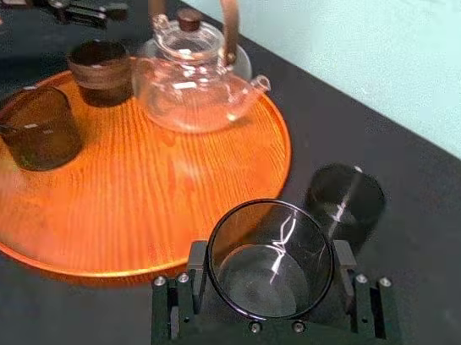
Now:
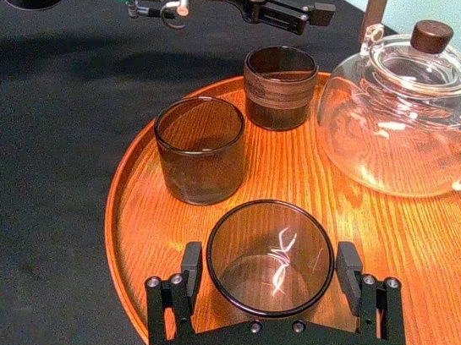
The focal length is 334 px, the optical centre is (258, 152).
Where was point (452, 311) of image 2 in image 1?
[231, 192]
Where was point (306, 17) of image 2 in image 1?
[104, 15]
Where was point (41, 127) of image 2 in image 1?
out of view
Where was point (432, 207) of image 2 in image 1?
[224, 136]
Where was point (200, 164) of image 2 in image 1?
[36, 136]
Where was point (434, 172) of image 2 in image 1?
[213, 111]
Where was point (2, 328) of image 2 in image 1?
out of view
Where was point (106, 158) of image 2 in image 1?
out of view
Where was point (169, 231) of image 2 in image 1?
[25, 194]
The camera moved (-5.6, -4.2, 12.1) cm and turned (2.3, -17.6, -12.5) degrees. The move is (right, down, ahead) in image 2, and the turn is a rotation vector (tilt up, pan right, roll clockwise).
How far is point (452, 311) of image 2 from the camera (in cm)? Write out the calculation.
Match in image 1: (231, 192)
Lens distortion: small
Corrected for the turn = (231, 192) rotated by (-2.3, 17.6, 12.5) degrees = (324, 211)
Disparity in x = 324 − 452 = -128 px
Pixels from centre = 324 − 258 = 66 px
Depth = (focal length × move right − pixels from centre × move ahead) / disparity = (334 × (-5.6) − 66 × 12.1) / (-128) = (-1870.4 − 798.6) / (-128) = -2669 / (-128) = 20.9 cm
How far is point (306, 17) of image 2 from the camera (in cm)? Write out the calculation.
Match in image 1: (104, 15)
Lens distortion: small
Corrected for the turn = (104, 15) rotated by (-2.3, 17.6, 12.5) degrees = (245, 23)
Disparity in x = 245 − 306 = -61 px
Pixels from centre = 245 − 258 = -13 px
Depth = (focal length × move right − pixels from centre × move ahead) / disparity = (334 × (-5.6) − (-13) × 12.1) / (-61) = (-1870.4 − (-157.3)) / (-61) = -1713.1 / (-61) = 28.1 cm
